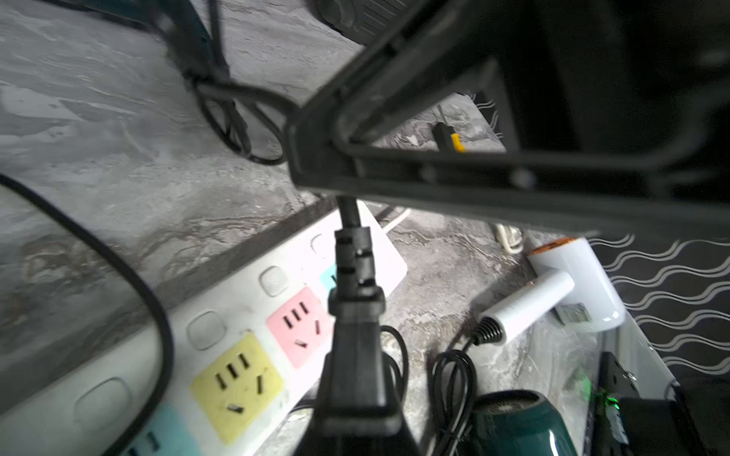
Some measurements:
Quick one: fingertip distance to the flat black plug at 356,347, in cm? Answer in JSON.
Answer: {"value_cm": 2.2}
